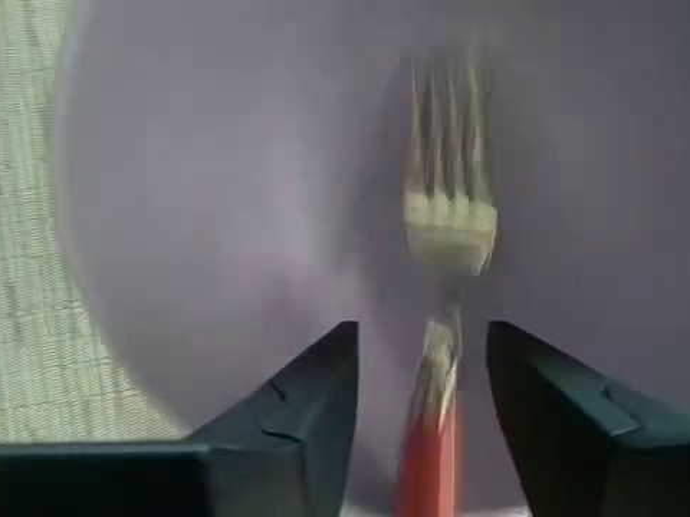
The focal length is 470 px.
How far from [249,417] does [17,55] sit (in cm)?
20.3

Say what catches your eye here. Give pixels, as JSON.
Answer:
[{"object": "tipped bowl", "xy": [204, 216]}]

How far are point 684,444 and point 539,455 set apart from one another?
1.35 inches

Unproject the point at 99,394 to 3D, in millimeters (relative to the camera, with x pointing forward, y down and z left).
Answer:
(185, 52, 94)

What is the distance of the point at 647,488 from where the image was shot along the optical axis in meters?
0.050

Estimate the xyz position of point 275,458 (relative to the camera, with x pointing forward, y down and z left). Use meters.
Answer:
(0.048, 0.021, 0.007)

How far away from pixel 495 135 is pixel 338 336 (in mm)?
81

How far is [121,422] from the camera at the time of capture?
18.4 centimetres

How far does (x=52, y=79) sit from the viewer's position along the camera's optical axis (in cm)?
19.2

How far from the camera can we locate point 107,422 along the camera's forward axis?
0.184 meters

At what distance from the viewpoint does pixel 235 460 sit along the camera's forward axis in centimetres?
3.9

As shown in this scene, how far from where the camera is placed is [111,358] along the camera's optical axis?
0.607 feet

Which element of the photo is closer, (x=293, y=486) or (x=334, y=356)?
(x=293, y=486)

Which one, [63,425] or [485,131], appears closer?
[485,131]

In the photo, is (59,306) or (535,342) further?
(59,306)

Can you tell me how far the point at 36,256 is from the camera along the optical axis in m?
0.190

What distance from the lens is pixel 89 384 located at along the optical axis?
0.186 m
